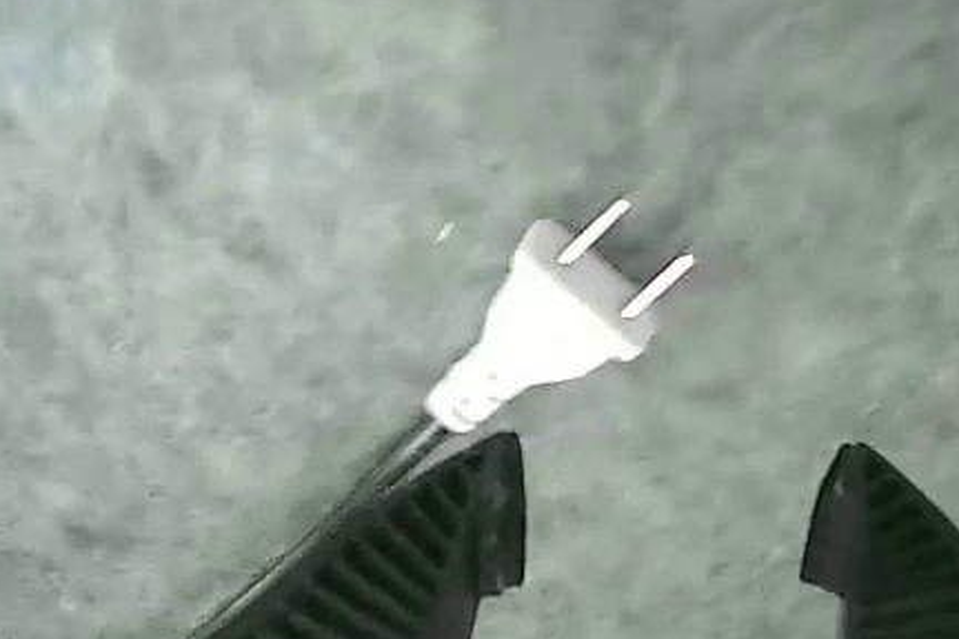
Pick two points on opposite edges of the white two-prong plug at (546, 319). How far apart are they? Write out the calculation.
Physical span ≈ 2.1 cm
Edges: (498, 291), (614, 360)
Apparent span = sqrt((614 - 498)^2 + (360 - 291)^2) = 135 px
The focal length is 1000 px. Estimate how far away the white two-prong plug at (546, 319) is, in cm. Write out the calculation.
Depth = focal length * physical span / apparent span = 1000 * 2.1 / 135 = 15.6 cm
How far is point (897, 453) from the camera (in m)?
0.176
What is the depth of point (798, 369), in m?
0.168
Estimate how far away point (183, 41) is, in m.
0.143
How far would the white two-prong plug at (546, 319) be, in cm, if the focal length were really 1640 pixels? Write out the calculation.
Depth = focal length * physical span / apparent span = 1640 * 2.1 / 135 = 25.5 cm
